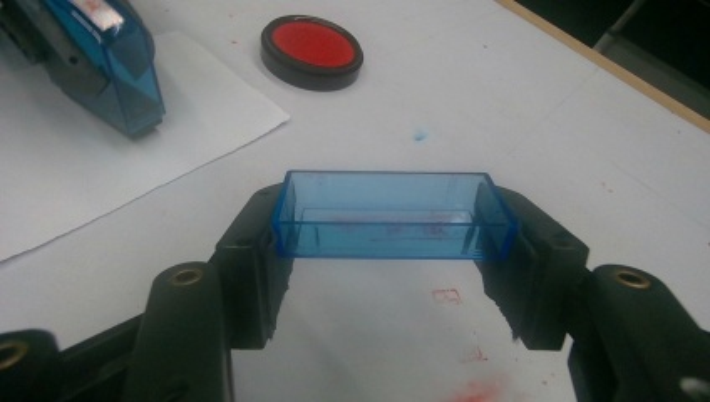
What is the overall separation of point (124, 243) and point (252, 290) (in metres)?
0.103

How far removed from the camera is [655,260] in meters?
0.216

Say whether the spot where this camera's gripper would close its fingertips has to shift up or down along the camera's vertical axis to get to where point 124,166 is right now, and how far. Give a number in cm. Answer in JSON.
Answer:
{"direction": "up", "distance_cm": 2.2}

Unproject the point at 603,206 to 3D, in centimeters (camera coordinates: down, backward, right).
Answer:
(0.4, -23.6, 16.2)

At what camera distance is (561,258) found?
6.9cm

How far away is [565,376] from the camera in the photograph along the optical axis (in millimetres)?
157

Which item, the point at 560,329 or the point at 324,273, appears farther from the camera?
the point at 324,273

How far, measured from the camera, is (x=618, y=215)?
23.4cm

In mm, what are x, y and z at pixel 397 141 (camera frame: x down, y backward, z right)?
(-36, -223, 27)

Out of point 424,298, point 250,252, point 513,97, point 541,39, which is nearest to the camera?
point 250,252

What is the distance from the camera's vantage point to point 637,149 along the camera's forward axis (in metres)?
0.290

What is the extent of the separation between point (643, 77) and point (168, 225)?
1698mm

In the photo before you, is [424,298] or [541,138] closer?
[424,298]

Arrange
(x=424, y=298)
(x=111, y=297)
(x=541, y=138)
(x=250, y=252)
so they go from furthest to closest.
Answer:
1. (x=541, y=138)
2. (x=424, y=298)
3. (x=111, y=297)
4. (x=250, y=252)

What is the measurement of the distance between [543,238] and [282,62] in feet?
0.636

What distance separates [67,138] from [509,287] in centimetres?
19.4

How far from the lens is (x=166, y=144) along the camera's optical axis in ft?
0.586

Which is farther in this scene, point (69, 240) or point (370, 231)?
point (69, 240)

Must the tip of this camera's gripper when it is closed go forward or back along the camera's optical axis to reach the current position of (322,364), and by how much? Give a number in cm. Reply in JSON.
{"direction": "forward", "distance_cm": 2.4}

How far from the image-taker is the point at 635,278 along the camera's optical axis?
0.066 meters

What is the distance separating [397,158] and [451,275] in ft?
0.248

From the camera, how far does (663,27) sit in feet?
4.033

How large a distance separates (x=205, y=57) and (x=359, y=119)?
0.103m

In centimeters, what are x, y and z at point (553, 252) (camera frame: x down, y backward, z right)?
(1.0, -6.9, 3.8)

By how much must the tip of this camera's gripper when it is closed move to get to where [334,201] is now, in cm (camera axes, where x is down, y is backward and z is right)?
(-0.6, -0.1, -1.5)

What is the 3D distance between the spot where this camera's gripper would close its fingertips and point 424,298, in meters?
0.067

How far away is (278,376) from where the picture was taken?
13.0 cm
